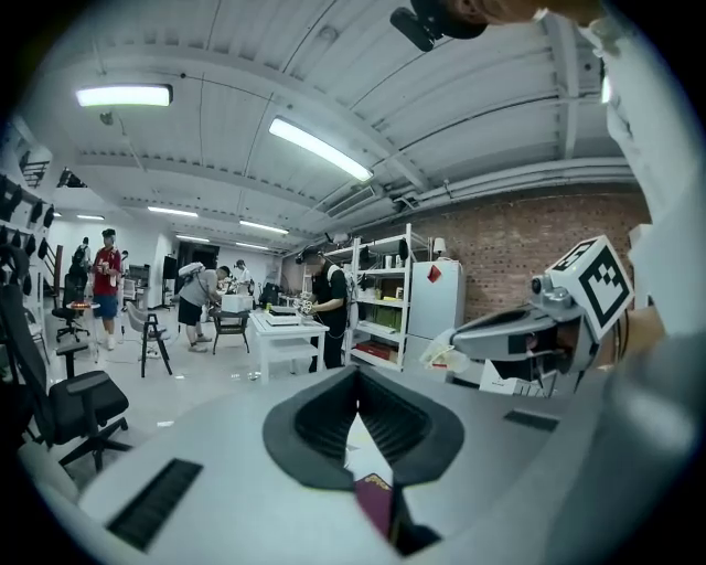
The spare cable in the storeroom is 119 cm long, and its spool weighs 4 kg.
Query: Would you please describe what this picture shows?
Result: A wide fisheye view of a bright white workshop with several people standing or working, office chairs, tables, shelves, a brick wall and robotic gripper equipment in the foreground.
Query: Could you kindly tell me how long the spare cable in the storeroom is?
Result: 119 cm
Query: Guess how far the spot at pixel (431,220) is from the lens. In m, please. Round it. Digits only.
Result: 2.3
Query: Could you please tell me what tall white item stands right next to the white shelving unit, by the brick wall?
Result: A white fridge-like cabinet.
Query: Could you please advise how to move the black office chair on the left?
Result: Roll it gently on its wheels.
